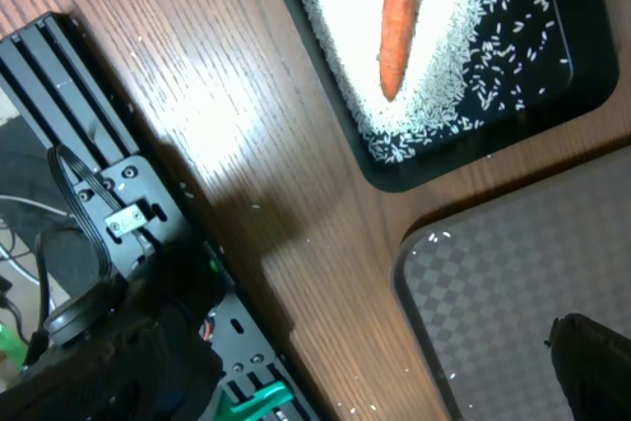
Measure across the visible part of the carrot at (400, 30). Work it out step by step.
True size ~ 2.2 cm
Edge pixels: (381, 29), (413, 31)
Size in the image = sqrt((413 - 381)**2 + (31 - 29)**2) = 32 px
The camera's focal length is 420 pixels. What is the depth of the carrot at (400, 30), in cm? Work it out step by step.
Distance from the camera = focal length * true size / size in the image = 420 * 2.2 / 32 = 28.9 cm
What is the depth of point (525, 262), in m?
0.360
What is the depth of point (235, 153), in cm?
32.2
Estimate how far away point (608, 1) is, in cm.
29.9
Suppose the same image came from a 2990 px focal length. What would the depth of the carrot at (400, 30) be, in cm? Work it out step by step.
Distance from the camera = focal length * true size / size in the image = 2990 * 2.2 / 32 = 205.6 cm
